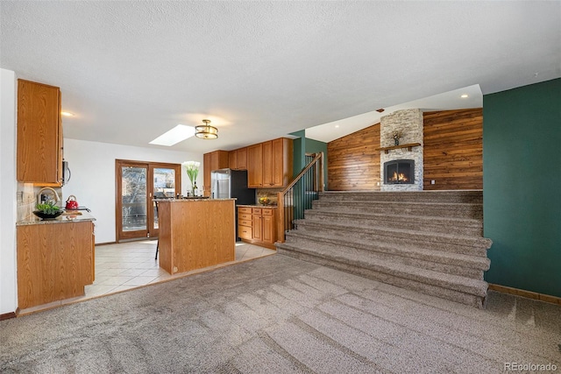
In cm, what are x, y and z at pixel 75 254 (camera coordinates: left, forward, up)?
(233, 272, -77)

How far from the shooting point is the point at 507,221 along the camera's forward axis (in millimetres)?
2916

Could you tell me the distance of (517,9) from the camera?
160 centimetres

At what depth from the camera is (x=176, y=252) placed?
3.55 m

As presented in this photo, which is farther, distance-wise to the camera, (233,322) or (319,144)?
(319,144)

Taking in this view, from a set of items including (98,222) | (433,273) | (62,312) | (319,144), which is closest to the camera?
(62,312)

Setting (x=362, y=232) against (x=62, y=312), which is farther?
(x=362, y=232)

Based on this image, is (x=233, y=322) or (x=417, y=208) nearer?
(x=233, y=322)

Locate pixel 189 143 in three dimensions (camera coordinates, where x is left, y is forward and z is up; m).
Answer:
(2.21, 5.82, 1.07)

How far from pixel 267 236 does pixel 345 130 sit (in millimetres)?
5918

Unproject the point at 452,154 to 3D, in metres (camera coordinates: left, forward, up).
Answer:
(-5.26, 7.29, 0.99)

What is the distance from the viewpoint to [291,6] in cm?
155

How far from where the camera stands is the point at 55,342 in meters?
1.92

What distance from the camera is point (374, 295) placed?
2785 mm

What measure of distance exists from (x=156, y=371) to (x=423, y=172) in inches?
333

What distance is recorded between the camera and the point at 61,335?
2.01 meters

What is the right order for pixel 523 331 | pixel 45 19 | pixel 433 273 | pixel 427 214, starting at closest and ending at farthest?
1. pixel 45 19
2. pixel 523 331
3. pixel 433 273
4. pixel 427 214

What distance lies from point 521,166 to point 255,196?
5238 millimetres

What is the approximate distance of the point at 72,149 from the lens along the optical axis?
525cm

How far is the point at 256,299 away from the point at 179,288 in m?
1.05

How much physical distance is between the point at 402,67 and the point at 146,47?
7.70 ft

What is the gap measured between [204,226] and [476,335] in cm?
347

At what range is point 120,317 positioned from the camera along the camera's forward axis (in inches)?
90.4
